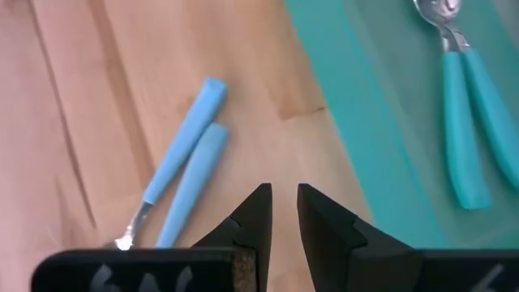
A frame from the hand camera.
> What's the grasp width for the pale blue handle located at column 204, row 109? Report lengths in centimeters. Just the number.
1.3
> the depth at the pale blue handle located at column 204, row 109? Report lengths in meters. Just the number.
0.166
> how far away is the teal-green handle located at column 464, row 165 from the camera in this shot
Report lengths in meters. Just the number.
0.171
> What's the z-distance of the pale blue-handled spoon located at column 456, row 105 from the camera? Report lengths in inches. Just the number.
7.0
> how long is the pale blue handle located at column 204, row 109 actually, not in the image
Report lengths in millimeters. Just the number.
87
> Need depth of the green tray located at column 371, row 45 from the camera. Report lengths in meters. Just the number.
0.193
